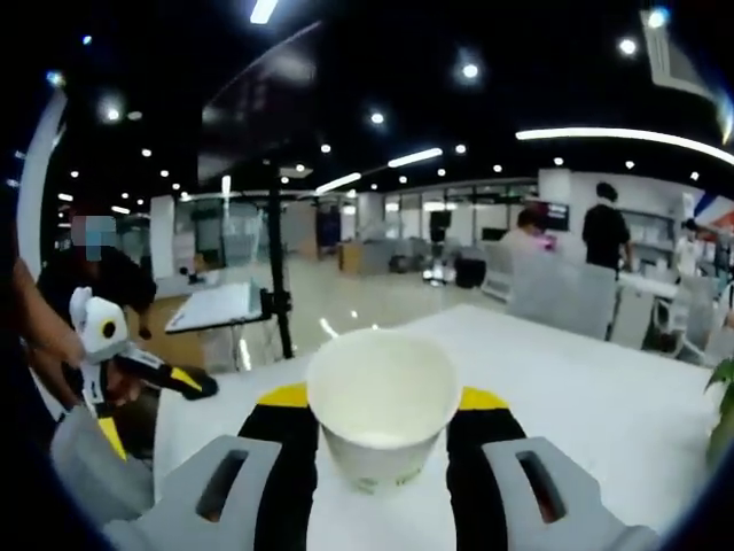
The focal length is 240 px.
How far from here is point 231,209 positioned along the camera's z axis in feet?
18.27

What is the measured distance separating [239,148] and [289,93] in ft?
0.69

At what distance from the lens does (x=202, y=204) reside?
516.9 centimetres

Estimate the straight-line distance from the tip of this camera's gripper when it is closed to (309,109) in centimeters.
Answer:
48.1

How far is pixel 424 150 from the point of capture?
12.960 ft

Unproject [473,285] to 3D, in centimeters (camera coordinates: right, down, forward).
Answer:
(174.1, 11.5, 426.8)

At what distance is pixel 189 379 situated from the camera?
223 mm

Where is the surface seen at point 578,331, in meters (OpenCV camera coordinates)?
(0.755, 0.197, 0.674)

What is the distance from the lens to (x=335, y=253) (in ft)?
20.40

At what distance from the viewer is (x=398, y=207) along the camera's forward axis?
591.1 centimetres

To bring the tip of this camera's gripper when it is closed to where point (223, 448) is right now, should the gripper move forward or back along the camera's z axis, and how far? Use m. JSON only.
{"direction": "back", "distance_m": 0.076}

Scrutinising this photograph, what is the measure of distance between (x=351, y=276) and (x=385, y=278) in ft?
2.60

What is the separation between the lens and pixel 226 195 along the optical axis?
214.65 inches

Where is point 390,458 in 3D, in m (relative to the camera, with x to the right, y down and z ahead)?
(0.004, 0.068, 0.073)

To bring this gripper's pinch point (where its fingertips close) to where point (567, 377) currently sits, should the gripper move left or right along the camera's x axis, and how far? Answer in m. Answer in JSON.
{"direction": "right", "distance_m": 0.476}

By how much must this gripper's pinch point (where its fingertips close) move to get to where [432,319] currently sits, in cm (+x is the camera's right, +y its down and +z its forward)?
(19.7, 10.1, 78.4)

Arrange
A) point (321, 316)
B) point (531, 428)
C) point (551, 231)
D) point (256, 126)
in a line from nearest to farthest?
point (531, 428)
point (256, 126)
point (551, 231)
point (321, 316)

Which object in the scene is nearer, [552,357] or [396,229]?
[552,357]

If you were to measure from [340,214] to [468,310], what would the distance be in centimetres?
543.1

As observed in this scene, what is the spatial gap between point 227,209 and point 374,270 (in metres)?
4.39

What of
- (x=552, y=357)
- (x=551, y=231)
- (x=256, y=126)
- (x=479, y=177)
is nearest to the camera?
(x=256, y=126)

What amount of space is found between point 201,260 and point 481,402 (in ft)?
23.78

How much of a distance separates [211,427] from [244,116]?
2.375 feet

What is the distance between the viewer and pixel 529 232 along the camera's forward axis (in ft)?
6.36

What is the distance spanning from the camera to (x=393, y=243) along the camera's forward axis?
5.82 meters

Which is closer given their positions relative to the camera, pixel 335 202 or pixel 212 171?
pixel 212 171
